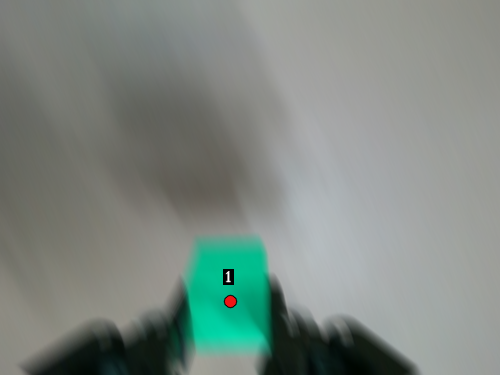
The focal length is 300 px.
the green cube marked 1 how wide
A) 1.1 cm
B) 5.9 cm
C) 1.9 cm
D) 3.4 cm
D
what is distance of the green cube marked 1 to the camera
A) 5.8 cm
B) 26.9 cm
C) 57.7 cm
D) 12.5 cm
D
